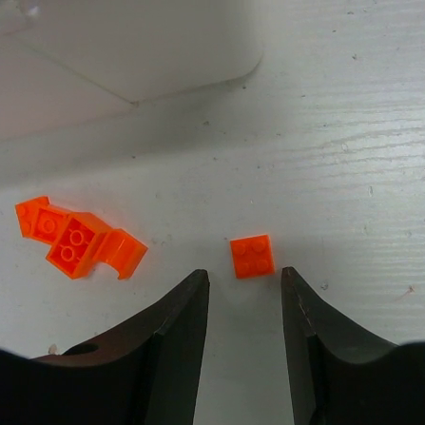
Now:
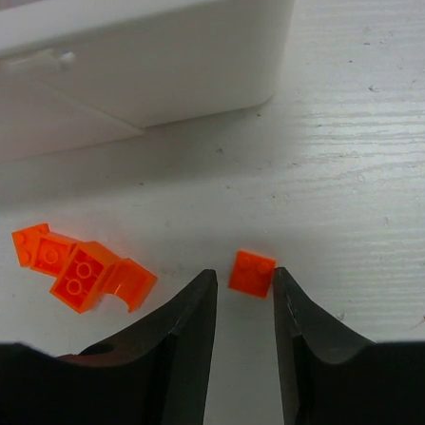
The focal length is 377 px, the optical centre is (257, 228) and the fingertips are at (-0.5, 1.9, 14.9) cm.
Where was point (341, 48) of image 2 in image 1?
[325, 19]
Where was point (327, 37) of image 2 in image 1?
[311, 8]
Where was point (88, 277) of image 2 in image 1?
[81, 244]
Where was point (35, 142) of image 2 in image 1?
[33, 115]
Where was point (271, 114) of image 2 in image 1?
[256, 86]
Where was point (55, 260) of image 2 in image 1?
[52, 230]
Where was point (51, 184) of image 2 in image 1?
[52, 160]
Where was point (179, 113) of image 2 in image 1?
[164, 85]
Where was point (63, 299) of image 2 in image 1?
[57, 266]
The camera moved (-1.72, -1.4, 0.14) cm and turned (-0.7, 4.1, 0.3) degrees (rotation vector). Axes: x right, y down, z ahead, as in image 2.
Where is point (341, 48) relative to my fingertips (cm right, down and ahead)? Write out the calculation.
Same point in image 1: (325, 19)
Lens distortion: small
Corrected for the turn = (325, 19) rotated by (0.7, -4.1, -0.3) degrees = (297, 15)
Disparity in x = 297 - 341 = -44 px
Pixels from centre = 297 - 257 = 40 px
Depth = (focal length * move right - pixels from centre * move ahead) / disparity = (377 * (-1.72) - 40 * 0.14) / (-44) = (-648.44 - 5.6) / (-44) = -654.04 / (-44) = 14.9 cm
Right of the camera = (x - centre x) * depth / focal length = (341 - 257) * 14.9 / 377 = 3.3 cm
Down from the camera = (y - centre y) * depth / focal length = (48 - 228) * 14.9 / 377 = -7.1 cm
Offset = (right, down, depth) - fingertips = (3.3, -7.1, 14.9) - (-0.5, 1.9, 14.9) = (3.8, -9.0, 0.0) cm
Between the fingers? no
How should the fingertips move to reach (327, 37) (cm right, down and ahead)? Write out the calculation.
Same point in image 1: (311, 8)
Lens distortion: small
Corrected for the turn = (311, 8) rotated by (0.7, -4.1, -0.3) degrees = (283, 3)
Disparity in x = 283 - 327 = -44 px
Pixels from centre = 283 - 257 = 26 px
Depth = (focal length * move right - pixels from centre * move ahead) / disparity = (377 * (-1.72) - 26 * 0.14) / (-44) = (-648.44 - 3.64) / (-44) = -652.08 / (-44) = 14.8 cm
Right of the camera = (x - centre x) * depth / focal length = (327 - 257) * 14.8 / 377 = 2.7 cm
Down from the camera = (y - centre y) * depth / focal length = (37 - 228) * 14.8 / 377 = -7.5 cm
Offset = (right, down, depth) - fingertips = (2.7, -7.5, 14.8) - (-0.5, 1.9, 14.9) = (3.2, -9.4, -0.1) cm
Between the fingers? no
